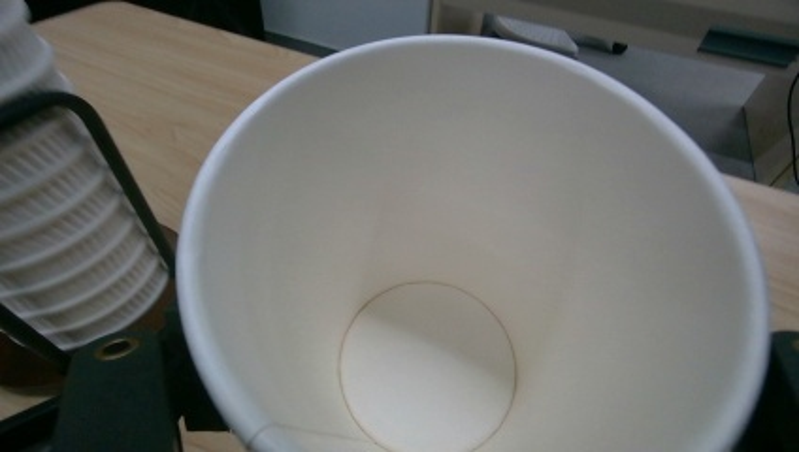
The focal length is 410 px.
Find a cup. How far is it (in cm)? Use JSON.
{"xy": [472, 255], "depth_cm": 13.1}
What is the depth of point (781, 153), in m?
1.303
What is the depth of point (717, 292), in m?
0.066
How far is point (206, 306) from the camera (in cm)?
6.1
